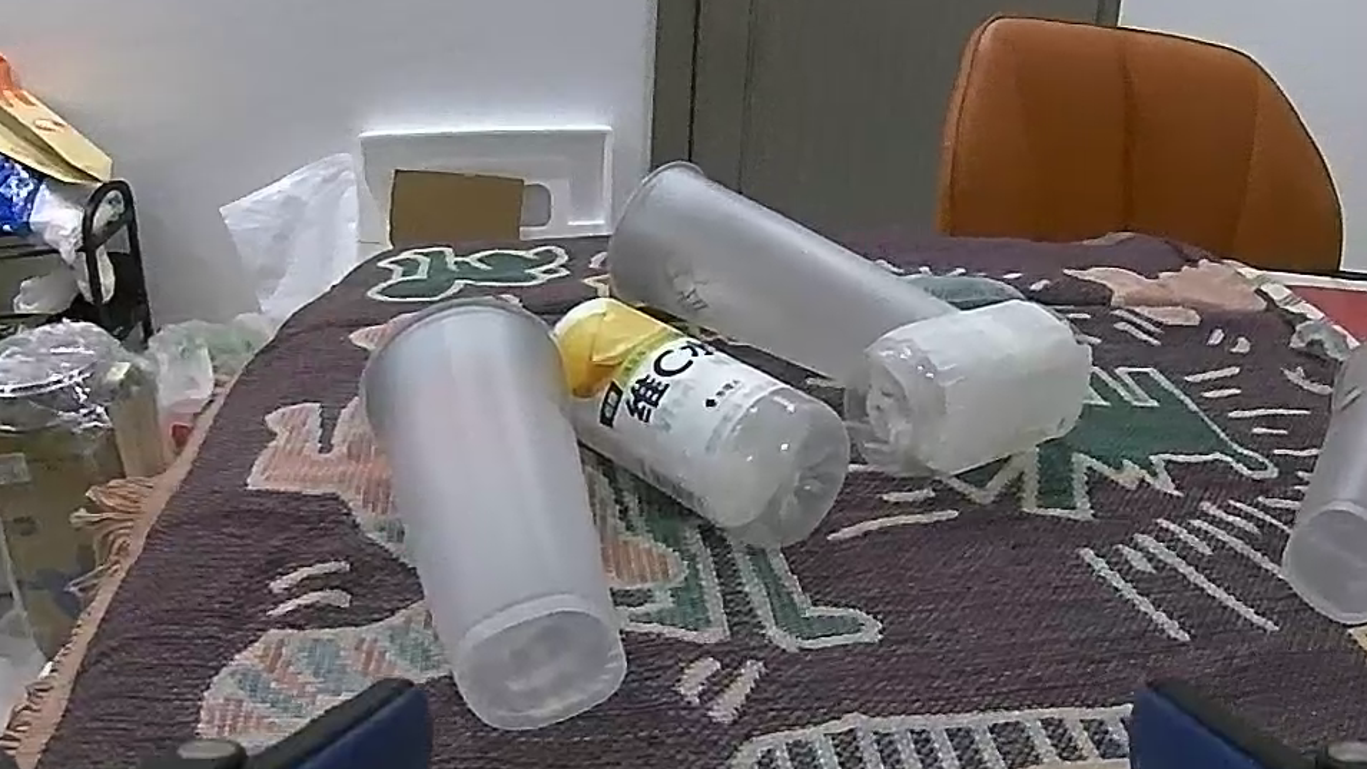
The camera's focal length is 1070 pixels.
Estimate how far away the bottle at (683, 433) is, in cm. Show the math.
Real span: about 5.8 cm
Endpoints: (656, 485), (726, 354)
Apparent span = sqrt((726 - 656)^2 + (485 - 354)^2) = 149 px
Depth = focal length * real span / apparent span = 1070 * 5.8 / 149 = 41.7 cm
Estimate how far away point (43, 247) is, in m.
1.49
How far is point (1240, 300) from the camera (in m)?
0.71
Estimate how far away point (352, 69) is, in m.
1.70
